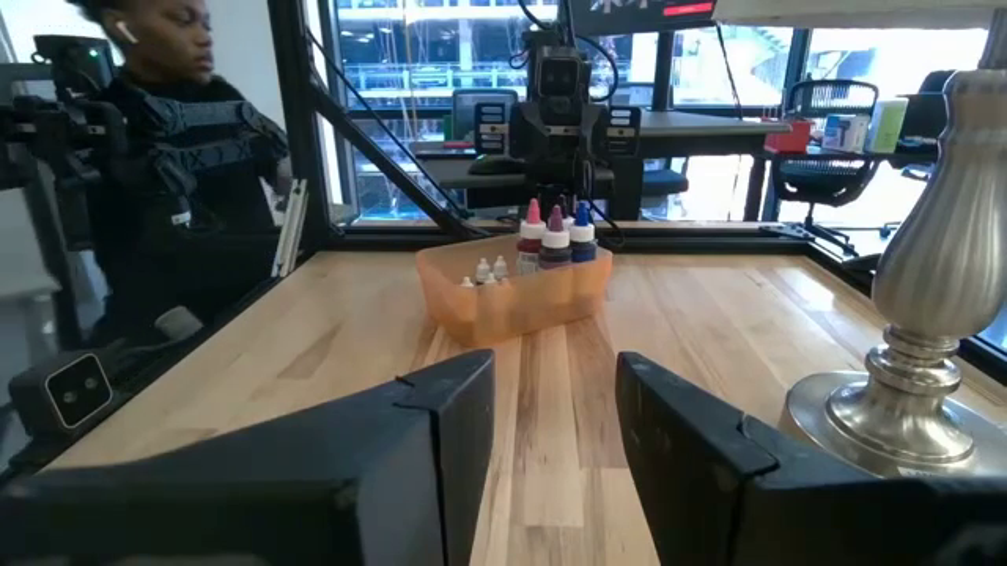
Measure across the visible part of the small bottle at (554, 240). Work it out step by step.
Physical size ≈ 6.2 cm
Edges: (554, 206), (554, 268)
Size in pixels = 268 − 206 = 62 px
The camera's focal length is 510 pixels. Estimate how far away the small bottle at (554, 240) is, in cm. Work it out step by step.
Distance = focal length × physical size ÷ size in pixels = 510 × 6.2 ÷ 62 = 51.0 cm
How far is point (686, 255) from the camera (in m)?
0.737
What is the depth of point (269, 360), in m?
0.463
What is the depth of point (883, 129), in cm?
216.5
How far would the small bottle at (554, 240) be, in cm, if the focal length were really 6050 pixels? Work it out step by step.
Distance = focal length × physical size ÷ size in pixels = 6050 × 6.2 ÷ 62 = 605.0 cm
